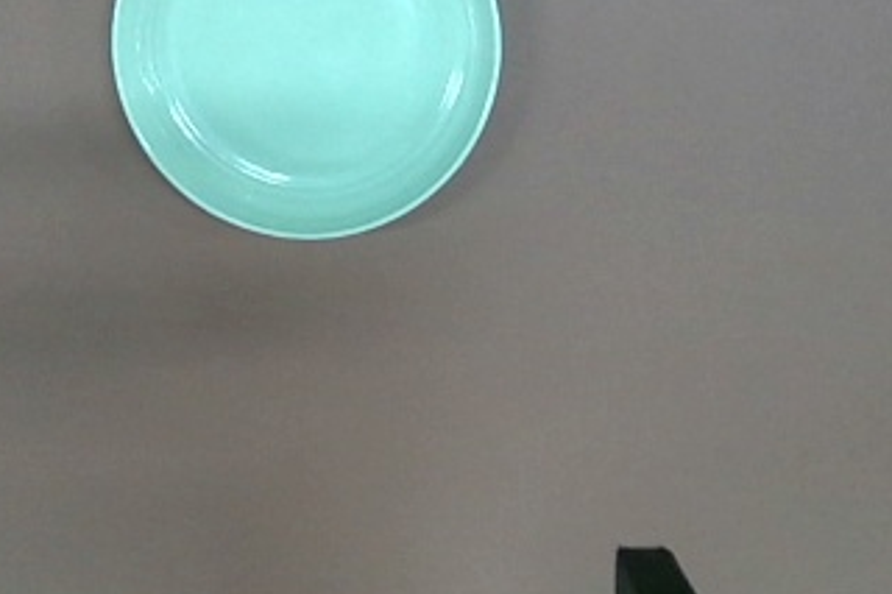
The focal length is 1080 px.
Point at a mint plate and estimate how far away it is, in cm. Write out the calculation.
Location: (305, 46)
Endpoints: (112, 46), (500, 46)
Size in the image = 500 - 112 = 388 px
True size ≈ 20.0 cm
Depth = focal length * true size / size in the image = 1080 * 20.0 / 388 = 55.7 cm
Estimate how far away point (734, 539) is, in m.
0.621
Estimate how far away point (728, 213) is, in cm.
58.2
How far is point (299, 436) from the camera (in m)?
0.620
